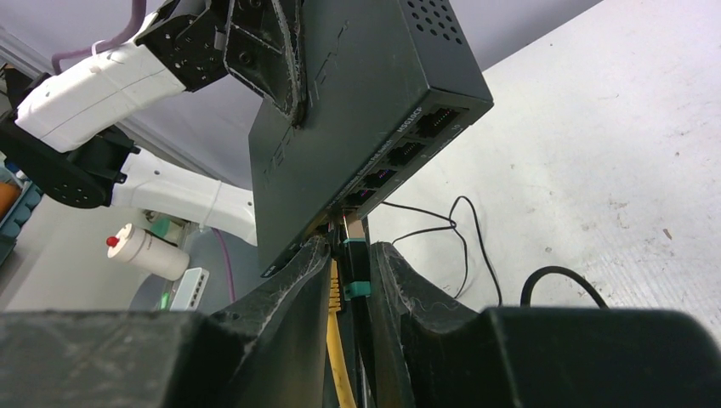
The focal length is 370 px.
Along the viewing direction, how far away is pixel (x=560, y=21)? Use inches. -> 24.5
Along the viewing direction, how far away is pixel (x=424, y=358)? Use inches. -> 2.1
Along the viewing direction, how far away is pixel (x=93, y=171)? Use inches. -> 16.0
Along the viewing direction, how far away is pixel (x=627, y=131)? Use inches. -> 17.4
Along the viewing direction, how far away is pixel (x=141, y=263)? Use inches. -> 33.1
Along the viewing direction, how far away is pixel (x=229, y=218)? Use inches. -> 19.3
